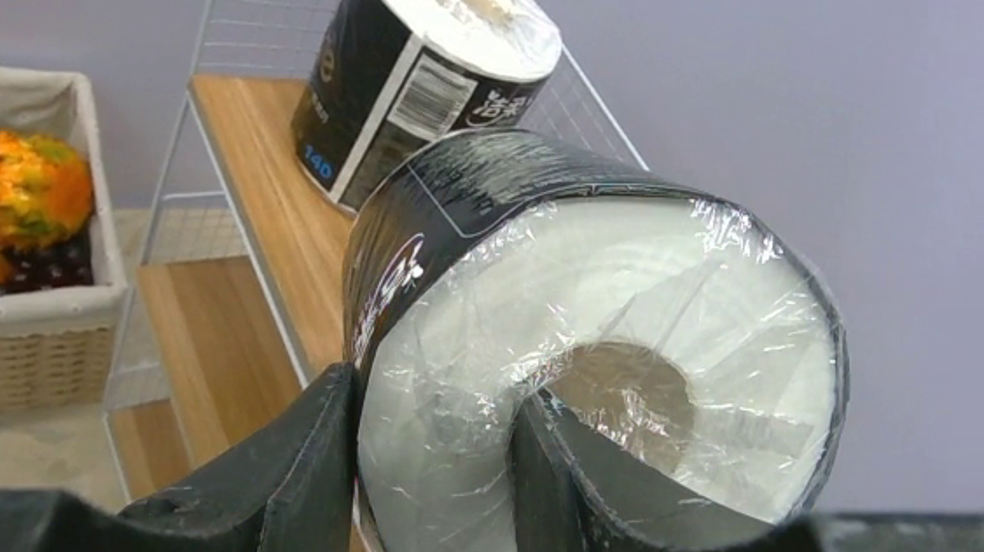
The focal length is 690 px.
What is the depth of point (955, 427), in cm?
32.9
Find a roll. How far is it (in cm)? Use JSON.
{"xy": [519, 264], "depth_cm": 11.4}
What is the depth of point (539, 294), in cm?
11.6
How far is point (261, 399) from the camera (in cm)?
44.7
